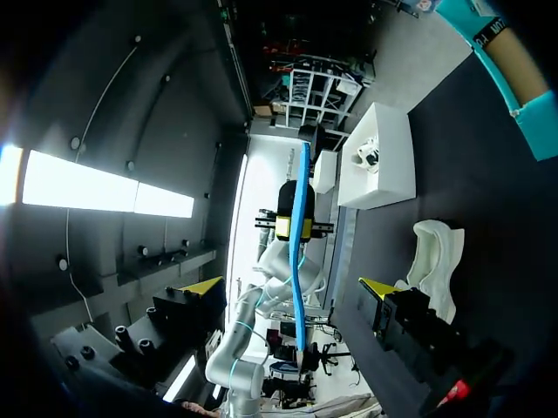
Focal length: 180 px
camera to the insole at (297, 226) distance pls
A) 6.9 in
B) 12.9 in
A)
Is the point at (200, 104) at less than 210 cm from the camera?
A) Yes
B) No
B)
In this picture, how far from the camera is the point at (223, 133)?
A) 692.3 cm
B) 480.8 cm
B)
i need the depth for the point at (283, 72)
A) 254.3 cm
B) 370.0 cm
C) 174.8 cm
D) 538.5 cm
A)
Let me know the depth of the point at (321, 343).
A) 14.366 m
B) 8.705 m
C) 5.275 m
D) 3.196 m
D)
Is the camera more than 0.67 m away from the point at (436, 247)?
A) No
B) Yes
A)
